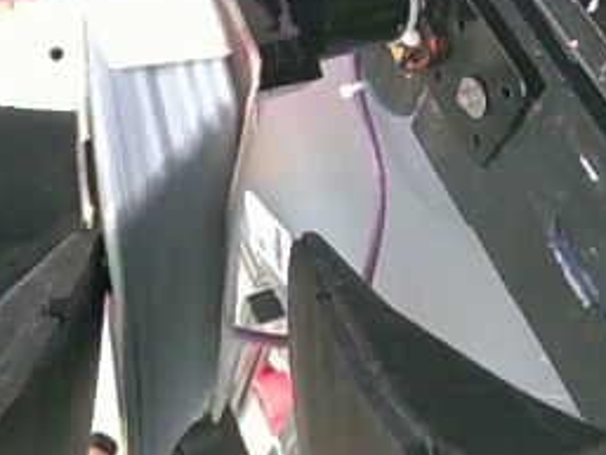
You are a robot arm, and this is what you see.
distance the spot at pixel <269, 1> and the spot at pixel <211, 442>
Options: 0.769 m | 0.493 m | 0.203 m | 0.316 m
0.769 m
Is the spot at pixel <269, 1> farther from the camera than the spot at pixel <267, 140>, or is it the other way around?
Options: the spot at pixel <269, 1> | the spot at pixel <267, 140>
the spot at pixel <267, 140>
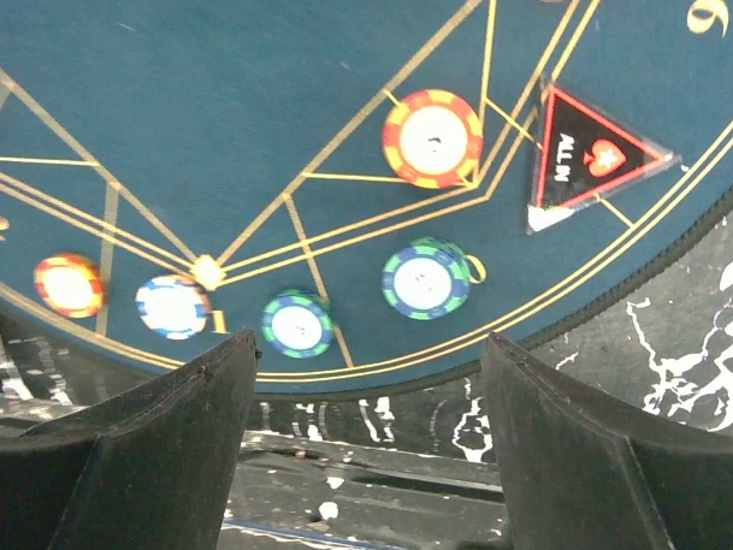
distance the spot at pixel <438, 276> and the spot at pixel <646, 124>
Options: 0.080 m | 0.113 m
0.113 m
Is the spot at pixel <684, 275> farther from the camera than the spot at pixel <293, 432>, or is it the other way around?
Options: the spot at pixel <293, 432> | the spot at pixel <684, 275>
the spot at pixel <293, 432>
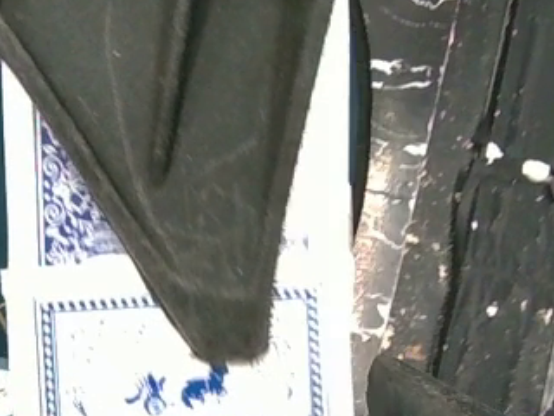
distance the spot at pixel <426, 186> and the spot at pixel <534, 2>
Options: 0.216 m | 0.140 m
0.140 m
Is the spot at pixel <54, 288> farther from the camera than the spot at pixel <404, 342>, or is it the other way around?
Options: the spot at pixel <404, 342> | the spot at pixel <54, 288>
the spot at pixel <404, 342>
